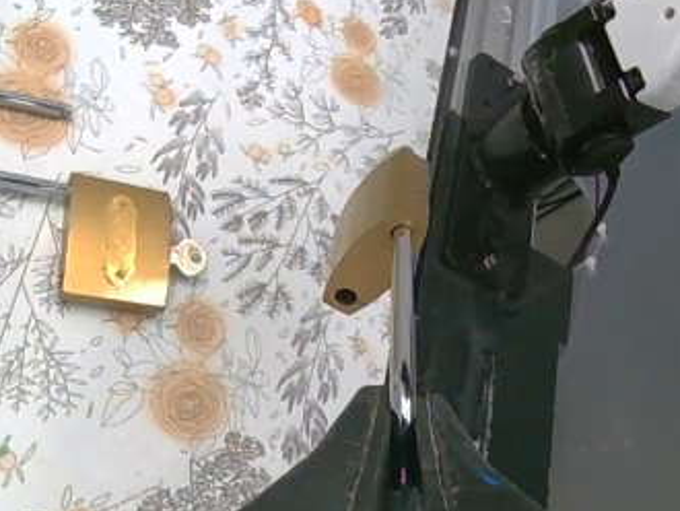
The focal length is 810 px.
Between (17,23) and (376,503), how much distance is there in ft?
1.39

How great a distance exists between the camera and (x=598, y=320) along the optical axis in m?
0.59

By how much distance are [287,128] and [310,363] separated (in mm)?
152

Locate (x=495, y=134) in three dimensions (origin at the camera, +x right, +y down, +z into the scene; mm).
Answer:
(109, -83, 563)

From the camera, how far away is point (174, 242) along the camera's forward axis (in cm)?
44.4

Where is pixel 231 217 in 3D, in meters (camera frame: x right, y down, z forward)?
(-0.060, -0.021, 0.468)

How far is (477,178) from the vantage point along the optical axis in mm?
572

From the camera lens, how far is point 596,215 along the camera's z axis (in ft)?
1.97

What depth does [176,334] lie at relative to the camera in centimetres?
42.3

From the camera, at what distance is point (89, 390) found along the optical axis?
0.39m

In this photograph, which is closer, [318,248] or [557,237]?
[318,248]

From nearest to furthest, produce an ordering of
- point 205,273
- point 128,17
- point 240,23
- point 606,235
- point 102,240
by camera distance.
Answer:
point 102,240 < point 205,273 < point 128,17 < point 240,23 < point 606,235

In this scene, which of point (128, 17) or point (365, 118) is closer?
point (128, 17)

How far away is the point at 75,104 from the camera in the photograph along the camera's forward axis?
1.470 ft

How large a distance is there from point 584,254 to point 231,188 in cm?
28.3

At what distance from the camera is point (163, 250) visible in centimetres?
42.0

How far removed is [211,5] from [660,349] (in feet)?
1.37

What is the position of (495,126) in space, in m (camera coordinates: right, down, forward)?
(0.111, -0.091, 0.576)

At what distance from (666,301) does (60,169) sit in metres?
0.47

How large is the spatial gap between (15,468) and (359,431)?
290 millimetres

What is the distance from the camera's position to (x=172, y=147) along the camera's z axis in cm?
46.8

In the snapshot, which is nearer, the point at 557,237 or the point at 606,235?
the point at 557,237

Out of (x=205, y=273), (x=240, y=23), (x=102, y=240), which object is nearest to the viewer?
(x=102, y=240)
